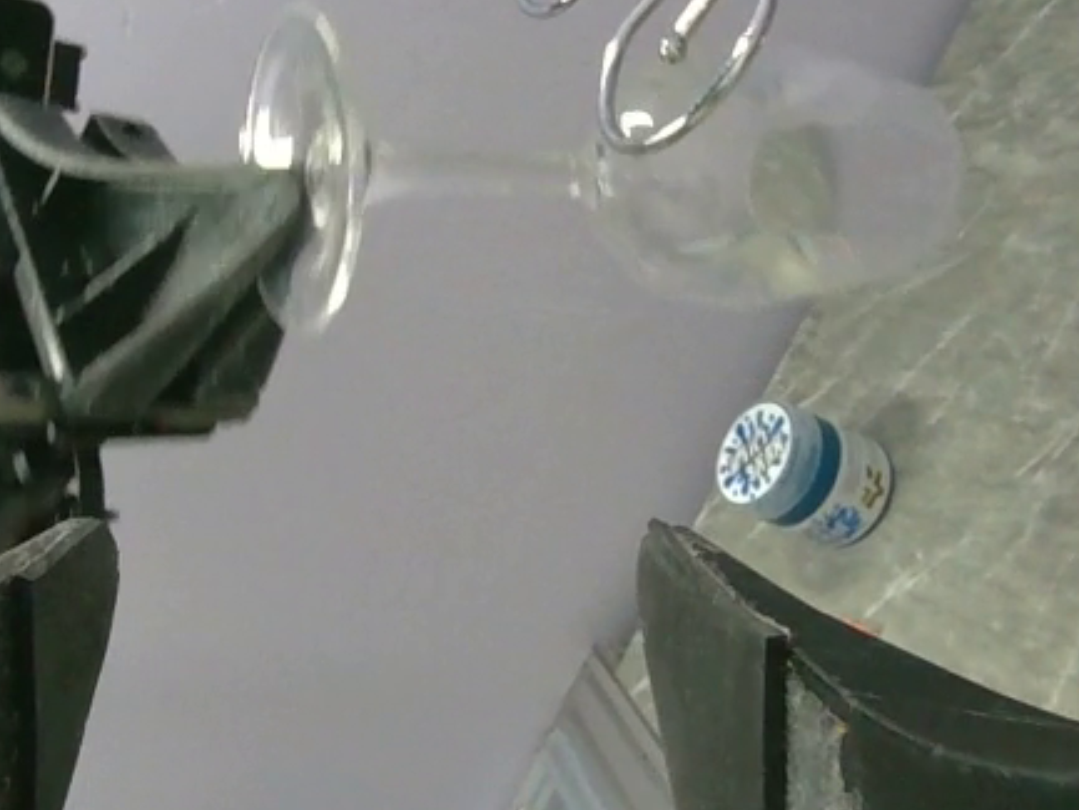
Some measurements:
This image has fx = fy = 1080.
1. If you measured the blue-white jar with a tape, what would you get along its longest side? Answer in a sentence.
At full length, the blue-white jar measures close to 9.1 centimetres.
2. Tell me how wide the blue-white jar is. Answer in a sentence.
Edge to edge, the blue-white jar spans 5.9 centimetres.
